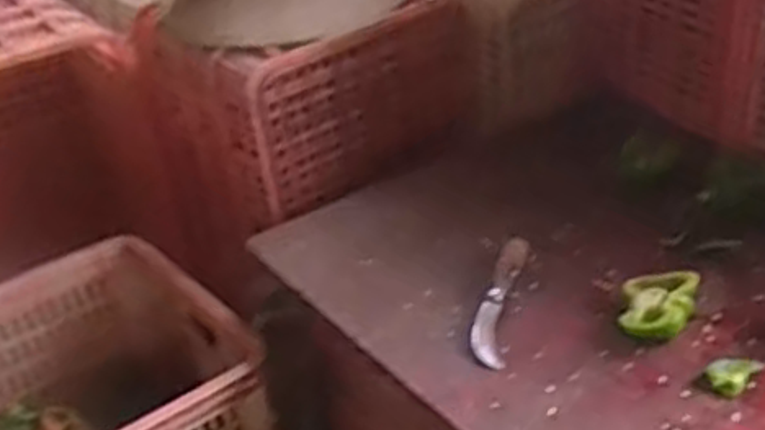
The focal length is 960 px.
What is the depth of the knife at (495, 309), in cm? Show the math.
Opposite edges: (515, 236), (485, 368)
Actual size parallel to the image plane ≈ 13.8 cm
Size in the image = sqrt((515 - 485)^2 + (368 - 236)^2) = 135 px
Depth = focal length * actual size / size in the image = 960 * 13.8 / 135 = 98.1 cm
